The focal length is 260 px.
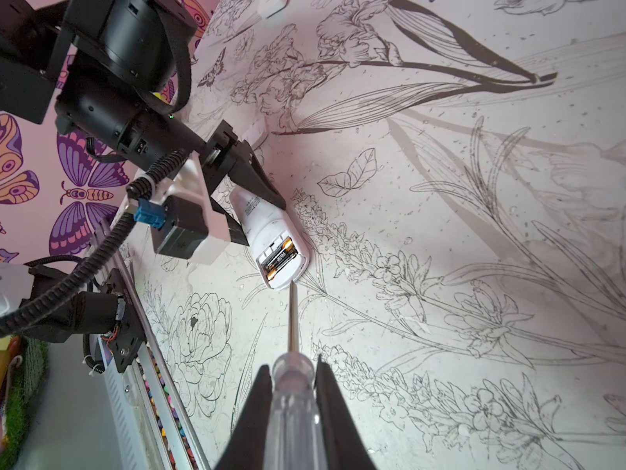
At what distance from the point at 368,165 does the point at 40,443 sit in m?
0.788

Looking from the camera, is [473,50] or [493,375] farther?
[473,50]

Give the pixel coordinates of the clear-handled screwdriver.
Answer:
(292,410)

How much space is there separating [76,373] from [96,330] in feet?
0.590

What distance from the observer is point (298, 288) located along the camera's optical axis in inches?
10.53

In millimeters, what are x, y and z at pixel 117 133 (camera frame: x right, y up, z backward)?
(-161, 78, -203)

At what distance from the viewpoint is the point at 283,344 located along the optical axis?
0.261 m

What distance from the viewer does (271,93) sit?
376 mm

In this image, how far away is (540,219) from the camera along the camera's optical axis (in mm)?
183

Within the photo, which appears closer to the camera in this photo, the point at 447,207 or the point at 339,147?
the point at 447,207

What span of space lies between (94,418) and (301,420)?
1.792 ft

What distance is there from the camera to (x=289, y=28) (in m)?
0.392

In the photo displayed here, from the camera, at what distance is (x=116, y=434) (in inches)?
14.46

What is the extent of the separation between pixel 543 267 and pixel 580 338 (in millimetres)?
39

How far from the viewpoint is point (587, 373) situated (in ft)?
0.514

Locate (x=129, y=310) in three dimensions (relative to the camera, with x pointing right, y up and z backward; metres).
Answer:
(-0.309, -0.117, -0.423)

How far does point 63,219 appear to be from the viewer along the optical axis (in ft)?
1.906
